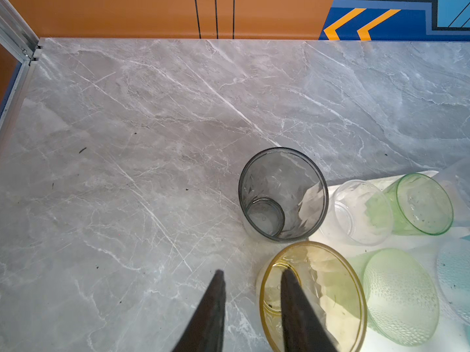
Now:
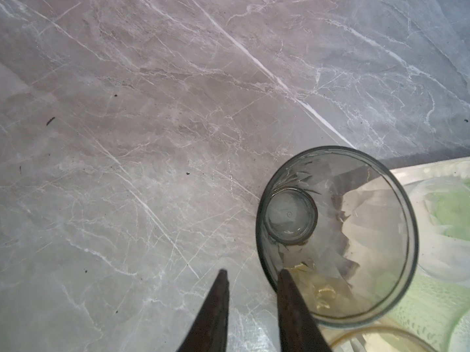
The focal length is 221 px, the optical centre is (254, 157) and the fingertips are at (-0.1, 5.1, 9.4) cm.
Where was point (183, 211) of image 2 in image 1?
[181, 217]
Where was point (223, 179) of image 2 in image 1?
[214, 194]
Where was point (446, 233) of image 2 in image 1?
[369, 221]
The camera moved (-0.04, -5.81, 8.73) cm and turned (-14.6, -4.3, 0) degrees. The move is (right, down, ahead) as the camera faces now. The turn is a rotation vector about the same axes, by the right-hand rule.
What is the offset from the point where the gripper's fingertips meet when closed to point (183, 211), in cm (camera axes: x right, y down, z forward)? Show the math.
Same point in image 1: (181, 217)
Lens distortion: small
Corrected for the turn = (181, 217) rotated by (14.6, 4.3, 0) degrees = (201, 159)
Parallax in y = 159 - 211 = -52 px
Pixels from centre = 159 - 157 = 2 px
Depth = (focal length * move down - pixels from centre * move ahead) / parallax = (221 * (-5.81) - 2 * 8.73) / (-52) = (-1284.01 - 17.46) / (-52) = -1301.47 / (-52) = 25.0 cm
Right of the camera ~ -8.1 cm
Down from the camera ~ 5.7 cm
From the fingertips = (right, down, depth) - fingertips = (-8.1, 5.7, 25.0) - (-0.1, 5.1, 9.4) = (-8.0, 0.6, 15.6) cm
Between the fingers? no
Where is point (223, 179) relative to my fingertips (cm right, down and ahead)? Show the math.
Same point in image 1: (214, 194)
Lens distortion: small
Corrected for the turn = (214, 194) rotated by (14.6, 4.3, 0) degrees = (231, 137)
Parallax in y = 137 - 179 = -42 px
Pixels from centre = 137 - 157 = -20 px
Depth = (focal length * move down - pixels from centre * move ahead) / parallax = (221 * (-5.81) - (-20) * 8.73) / (-42) = (-1284.01 - (-174.6)) / (-42) = -1109.41 / (-42) = 26.4 cm
Right of the camera = (x - centre x) * depth / focal length = (223 - 254) * 26.4 / 221 = -3.7 cm
Down from the camera = (y - centre y) * depth / focal length = (179 - 157) * 26.4 / 221 = 2.6 cm
From the fingertips = (right, down, depth) - fingertips = (-3.7, 2.6, 26.4) - (-0.1, 5.1, 9.4) = (-3.6, -2.5, 17.0) cm
Between the fingers? no
